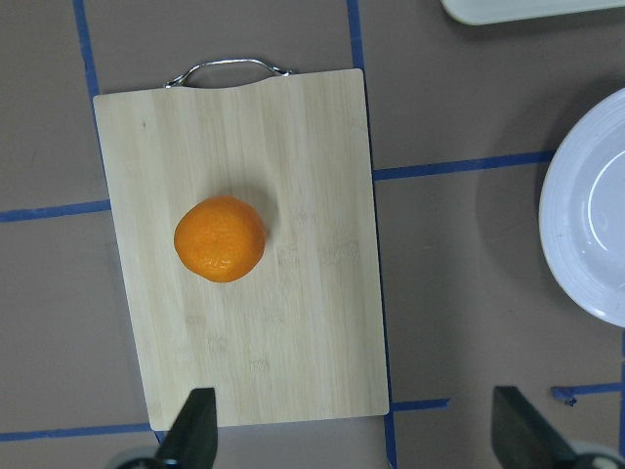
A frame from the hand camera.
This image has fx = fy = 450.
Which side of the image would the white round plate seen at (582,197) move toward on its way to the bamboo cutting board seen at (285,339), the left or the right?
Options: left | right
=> left
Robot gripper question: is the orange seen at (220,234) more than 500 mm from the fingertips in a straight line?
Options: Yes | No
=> No
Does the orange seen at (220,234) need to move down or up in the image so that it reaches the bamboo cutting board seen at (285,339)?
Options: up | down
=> down
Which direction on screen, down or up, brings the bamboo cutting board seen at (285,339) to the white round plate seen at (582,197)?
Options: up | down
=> up
